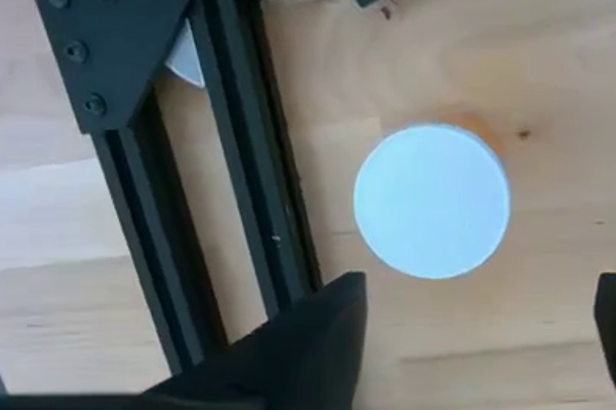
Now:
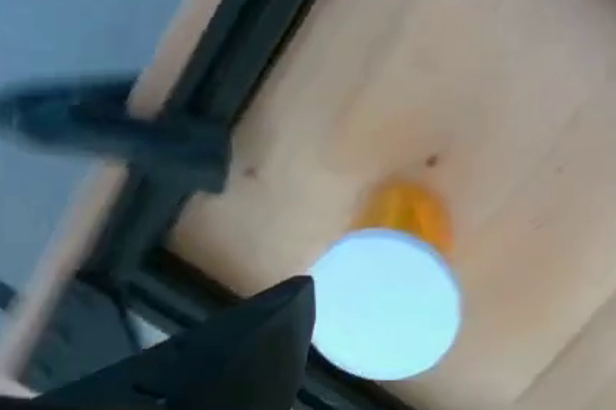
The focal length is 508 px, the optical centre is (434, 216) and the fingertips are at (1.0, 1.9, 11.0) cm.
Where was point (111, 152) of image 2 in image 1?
out of view
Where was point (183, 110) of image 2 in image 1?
out of view
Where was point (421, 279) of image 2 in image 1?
[478, 207]
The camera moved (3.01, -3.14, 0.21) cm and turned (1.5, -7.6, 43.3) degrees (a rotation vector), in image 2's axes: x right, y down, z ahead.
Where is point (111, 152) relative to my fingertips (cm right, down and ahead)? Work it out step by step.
In image 1: out of view, so can't triangulate
Depth ≈ 16.1 cm
Right of the camera ≈ -10.4 cm
Down from the camera ≈ -2.0 cm
From the fingertips = (right, down, depth) - fingertips = (-10.4, -2.0, 16.1) - (1.0, 1.9, 11.0) = (-11.4, -3.9, 5.1) cm
Would closing now pinch that exact spot? no
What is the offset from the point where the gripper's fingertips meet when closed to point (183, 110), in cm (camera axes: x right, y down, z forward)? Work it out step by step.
In image 1: out of view, so can't triangulate
Depth ≈ 17.1 cm
Right of the camera = (x - centre x) * depth / focal length = (183 - 434) * 17.1 / 508 = -8.4 cm
Down from the camera = (y - centre y) * depth / focal length = (110 - 216) * 17.1 / 508 = -3.6 cm
From the fingertips = (right, down, depth) - fingertips = (-8.4, -3.6, 17.1) - (1.0, 1.9, 11.0) = (-9.4, -5.5, 6.1) cm
Would closing now pinch that exact spot? no
